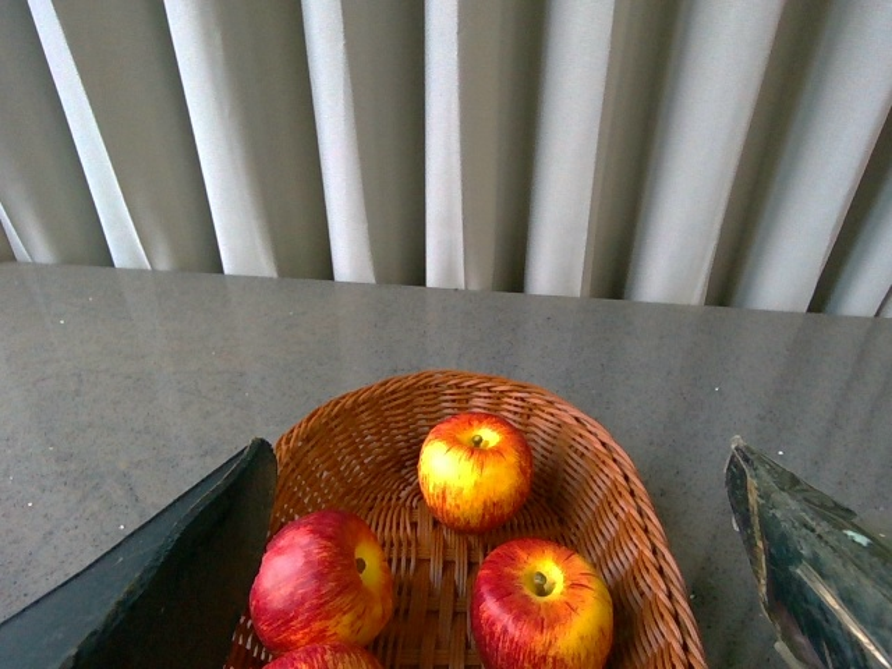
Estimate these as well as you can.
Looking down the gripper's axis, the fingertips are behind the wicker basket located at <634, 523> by 136 millimeters.
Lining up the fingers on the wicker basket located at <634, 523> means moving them 96 millimeters right and 168 millimeters down.
